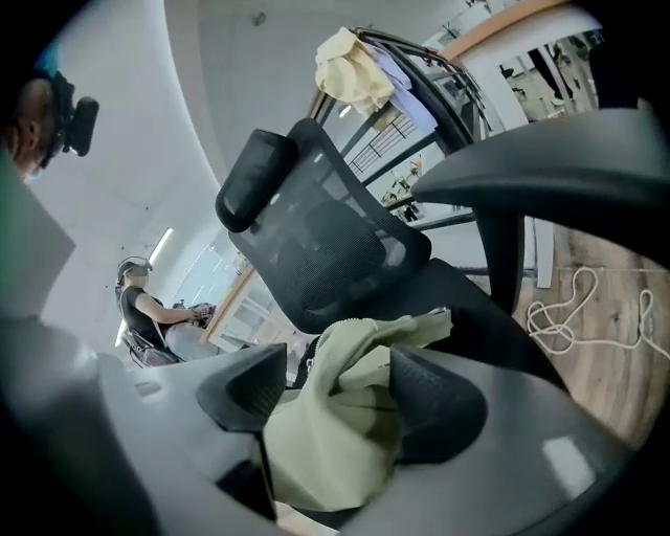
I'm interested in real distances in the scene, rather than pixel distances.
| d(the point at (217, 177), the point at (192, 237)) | 2.570m |
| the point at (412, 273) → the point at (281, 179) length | 0.464m |
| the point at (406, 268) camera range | 0.372m |
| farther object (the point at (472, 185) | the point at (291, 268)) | The point at (291, 268) |
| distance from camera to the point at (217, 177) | 1.837m |
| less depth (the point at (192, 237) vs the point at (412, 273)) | The point at (412, 273) |
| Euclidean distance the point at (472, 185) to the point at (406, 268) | 0.319m |
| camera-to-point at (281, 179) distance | 0.434m |
